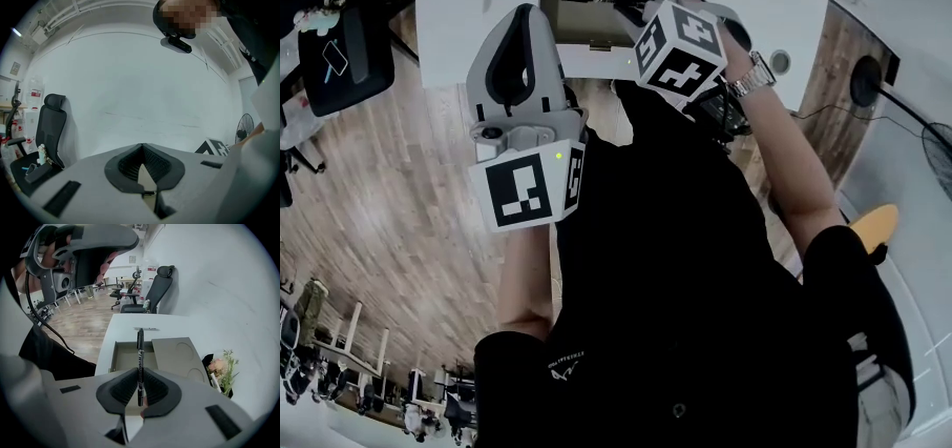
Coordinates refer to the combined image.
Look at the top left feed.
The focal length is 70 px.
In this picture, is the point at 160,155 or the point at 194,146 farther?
the point at 194,146

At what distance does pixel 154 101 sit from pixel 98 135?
1.956 feet

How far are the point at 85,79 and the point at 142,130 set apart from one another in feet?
2.499

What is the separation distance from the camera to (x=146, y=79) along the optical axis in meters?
0.584

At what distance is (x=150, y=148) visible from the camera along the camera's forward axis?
8.8 centimetres

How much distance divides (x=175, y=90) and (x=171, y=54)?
0.492 m

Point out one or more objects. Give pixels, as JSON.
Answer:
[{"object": "black office chair", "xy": [50, 125]}, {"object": "floor fan", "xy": [245, 127]}]

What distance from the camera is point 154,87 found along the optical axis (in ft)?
1.932

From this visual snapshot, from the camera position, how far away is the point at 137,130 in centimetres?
55.7

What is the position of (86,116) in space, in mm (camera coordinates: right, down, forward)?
(-507, 46, 512)

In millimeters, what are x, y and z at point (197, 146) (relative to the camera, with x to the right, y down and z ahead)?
(710, 439, 622)

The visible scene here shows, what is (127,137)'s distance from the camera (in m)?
0.545

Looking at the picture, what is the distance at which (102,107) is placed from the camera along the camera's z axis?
534 mm

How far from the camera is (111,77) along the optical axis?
55.0 cm

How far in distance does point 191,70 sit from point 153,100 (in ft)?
2.329

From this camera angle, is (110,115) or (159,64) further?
(159,64)

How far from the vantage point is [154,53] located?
1.988 feet

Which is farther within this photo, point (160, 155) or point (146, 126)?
point (146, 126)
